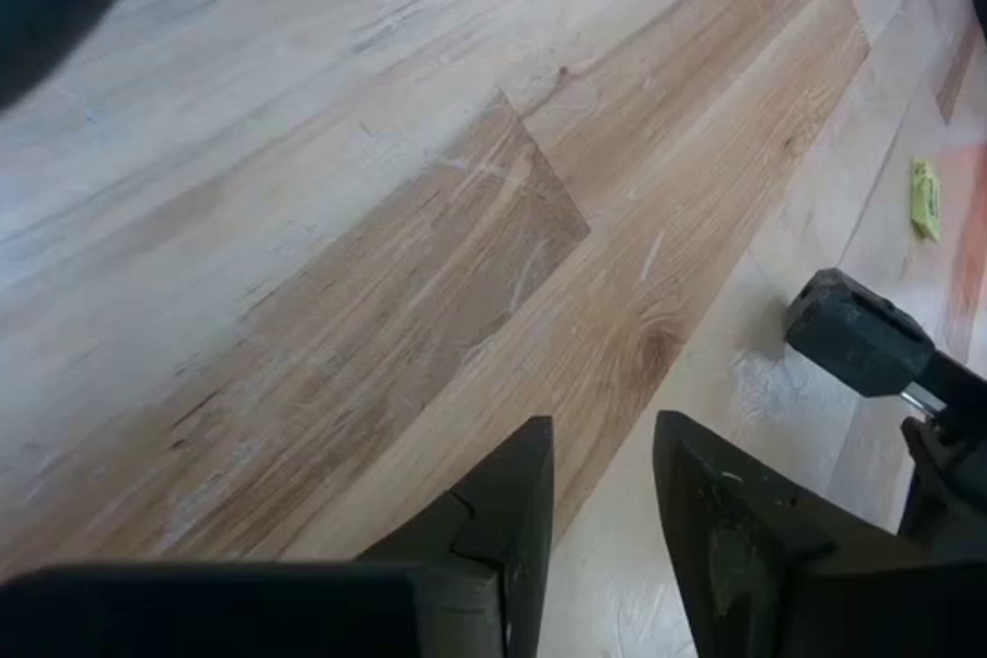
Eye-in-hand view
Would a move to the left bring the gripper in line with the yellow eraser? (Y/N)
N

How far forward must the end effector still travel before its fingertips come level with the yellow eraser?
23 cm

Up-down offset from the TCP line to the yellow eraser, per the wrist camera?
2 cm up

